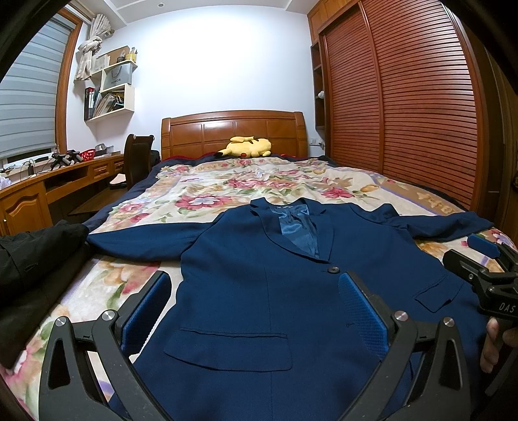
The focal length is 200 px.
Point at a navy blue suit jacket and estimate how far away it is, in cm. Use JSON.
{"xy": [259, 291], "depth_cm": 23.8}
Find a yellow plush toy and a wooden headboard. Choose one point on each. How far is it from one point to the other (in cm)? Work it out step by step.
Yellow plush toy: at (247, 147), depth ≈ 154.0 cm
Wooden headboard: at (233, 129), depth ≈ 166.8 cm
Gap across the image ≈ 26.3 cm
Depth gap = 166.8 - 154.0 = 12.8 cm
Total distance = √(gap across the image² + depth gap²) = √(26.3² + 12.8²) = 29.2 cm
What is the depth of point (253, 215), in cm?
43.9
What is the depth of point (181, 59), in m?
1.401
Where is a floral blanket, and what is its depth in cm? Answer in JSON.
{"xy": [226, 187], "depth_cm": 85.1}
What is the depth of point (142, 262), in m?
0.316
